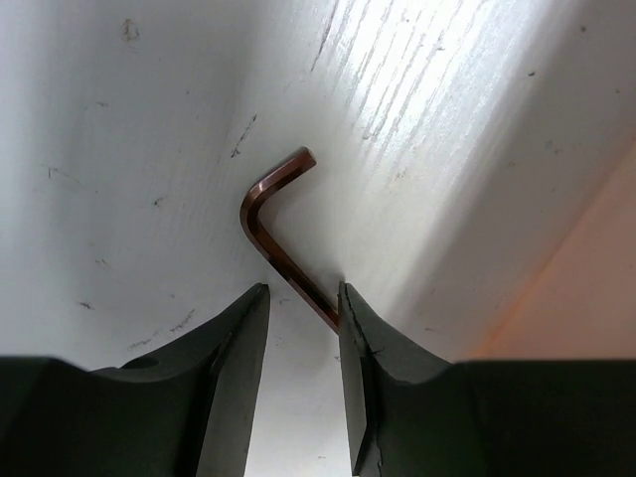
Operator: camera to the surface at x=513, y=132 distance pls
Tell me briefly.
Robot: Maybe 0.123 m.
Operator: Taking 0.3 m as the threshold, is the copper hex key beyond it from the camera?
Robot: Nope.
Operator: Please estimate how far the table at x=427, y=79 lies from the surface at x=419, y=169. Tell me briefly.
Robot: I'd say 0.028 m.
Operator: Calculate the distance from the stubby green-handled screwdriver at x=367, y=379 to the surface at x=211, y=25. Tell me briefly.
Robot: I can't spot any stubby green-handled screwdriver.
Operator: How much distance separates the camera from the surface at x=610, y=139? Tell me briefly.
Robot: About 0.125 m from the camera.
